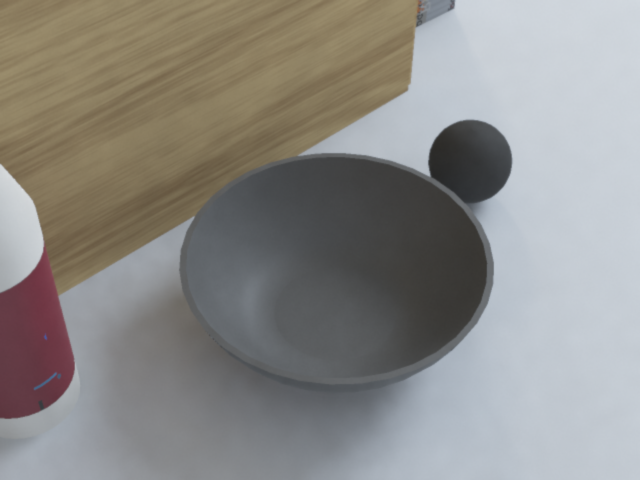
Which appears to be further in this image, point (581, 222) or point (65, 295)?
point (581, 222)

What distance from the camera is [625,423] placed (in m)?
0.458

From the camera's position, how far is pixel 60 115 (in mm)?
444

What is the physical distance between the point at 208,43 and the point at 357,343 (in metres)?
0.152

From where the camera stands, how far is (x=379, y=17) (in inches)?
22.01

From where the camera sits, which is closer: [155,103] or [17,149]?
[17,149]

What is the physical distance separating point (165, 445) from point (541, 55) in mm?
342

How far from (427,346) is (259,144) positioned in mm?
148

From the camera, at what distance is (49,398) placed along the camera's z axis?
44.1 centimetres

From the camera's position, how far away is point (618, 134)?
1.942 feet

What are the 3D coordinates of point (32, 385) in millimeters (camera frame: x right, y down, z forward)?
(-116, 59, 429)

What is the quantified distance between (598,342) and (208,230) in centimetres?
18.7

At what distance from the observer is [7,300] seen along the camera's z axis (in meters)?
0.391

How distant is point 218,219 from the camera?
0.495 meters

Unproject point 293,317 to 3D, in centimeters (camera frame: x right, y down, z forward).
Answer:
(-1.2, 3.6, 49.3)

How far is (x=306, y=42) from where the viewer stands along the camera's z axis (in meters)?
0.529

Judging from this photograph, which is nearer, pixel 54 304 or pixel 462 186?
pixel 54 304
